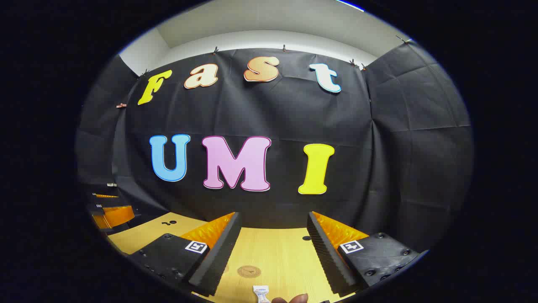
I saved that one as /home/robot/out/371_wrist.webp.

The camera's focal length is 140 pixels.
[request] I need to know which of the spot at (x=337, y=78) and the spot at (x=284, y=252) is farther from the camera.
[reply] The spot at (x=337, y=78).
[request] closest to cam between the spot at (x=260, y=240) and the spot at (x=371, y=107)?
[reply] The spot at (x=260, y=240).
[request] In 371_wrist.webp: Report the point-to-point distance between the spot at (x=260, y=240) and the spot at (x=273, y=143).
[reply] 22.5 in.
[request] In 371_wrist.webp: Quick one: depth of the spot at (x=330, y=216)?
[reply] 26.0 in.
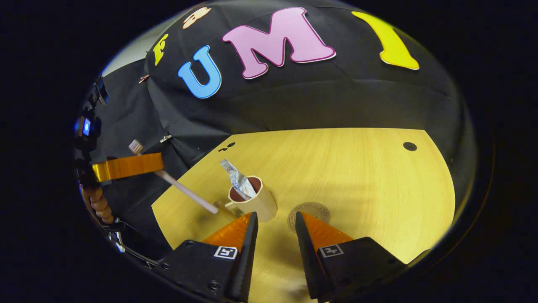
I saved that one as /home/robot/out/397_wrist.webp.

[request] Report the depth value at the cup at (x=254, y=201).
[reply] 8.5 in.
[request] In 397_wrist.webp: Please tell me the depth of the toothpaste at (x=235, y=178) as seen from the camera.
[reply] 9.2 in.
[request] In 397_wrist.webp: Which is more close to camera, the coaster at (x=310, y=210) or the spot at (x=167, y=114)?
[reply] The coaster at (x=310, y=210).
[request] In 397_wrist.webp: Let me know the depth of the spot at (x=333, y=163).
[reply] 13.5 in.
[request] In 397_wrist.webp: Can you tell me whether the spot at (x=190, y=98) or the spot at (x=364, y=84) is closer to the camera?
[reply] The spot at (x=364, y=84).
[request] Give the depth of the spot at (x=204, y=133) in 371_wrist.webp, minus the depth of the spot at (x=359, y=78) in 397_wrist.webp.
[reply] 13.7 in.
